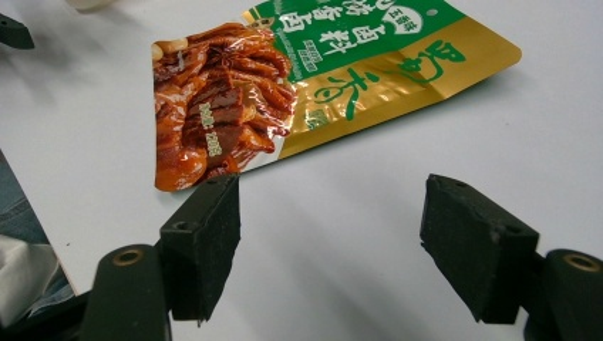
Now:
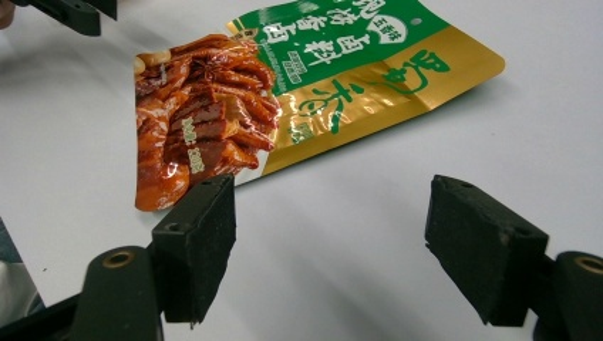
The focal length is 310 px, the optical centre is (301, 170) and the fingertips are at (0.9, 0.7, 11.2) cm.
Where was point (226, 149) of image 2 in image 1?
[243, 134]
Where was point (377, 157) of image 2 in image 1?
[392, 143]
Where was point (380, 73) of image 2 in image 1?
[395, 62]
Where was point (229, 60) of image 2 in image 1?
[245, 48]
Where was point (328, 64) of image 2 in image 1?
[344, 53]
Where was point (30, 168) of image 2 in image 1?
[52, 148]
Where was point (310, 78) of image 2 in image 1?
[326, 67]
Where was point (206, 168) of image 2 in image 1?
[224, 151]
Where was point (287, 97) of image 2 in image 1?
[303, 84]
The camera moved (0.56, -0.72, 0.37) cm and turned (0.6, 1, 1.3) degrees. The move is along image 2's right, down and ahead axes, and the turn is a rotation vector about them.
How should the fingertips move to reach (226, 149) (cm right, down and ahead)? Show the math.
Match in image 1: (243, 134)
Lens distortion: small
With the camera's turn undone = (243, 134) rotated by (-0.6, -1, -1.3) degrees = (237, 139)
Shift in x = 237 − 226 = 11 px
Pixels from centre = 237 − 301 = -64 px
Depth = (focal length × move right − pixels from centre × move ahead) / shift = (310 × 0.56 − (-64) × 0.37) / 11 = (173.6 − (-23.68)) / 11 = 197.28 / 11 = 17.9 cm
Right of the camera = (x − centre x) × depth / focal length = (226 − 301) × 17.9 / 310 = -4.3 cm
Down from the camera = (y − centre y) × depth / focal length = (149 − 170) × 17.9 / 310 = -1.2 cm
From the fingertips = (right, down, depth) − fingertips = (-4.3, -1.2, 17.9) − (0.9, 0.7, 11.2) = (-5.2, -1.9, 6.7) cm
Would the fingertips close on that exact spot? no
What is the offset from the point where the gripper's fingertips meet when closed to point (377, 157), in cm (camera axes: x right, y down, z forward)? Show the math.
Match in image 1: (392, 143)
Lens distortion: small, but the parallax is too slight for a reliable depth
Depth by eye ≈ 17.9 cm
Right of the camera = (x − centre x) × depth / focal length = (377 − 301) × 17.9 / 310 = 4.4 cm
Down from the camera = (y − centre y) × depth / focal length = (157 − 170) × 17.9 / 310 = -0.8 cm
From the fingertips = (right, down, depth) − fingertips = (4.4, -0.8, 17.9) − (0.9, 0.7, 11.2) = (3.5, -1.5, 6.7) cm
Would the fingertips close on that exact spot? no
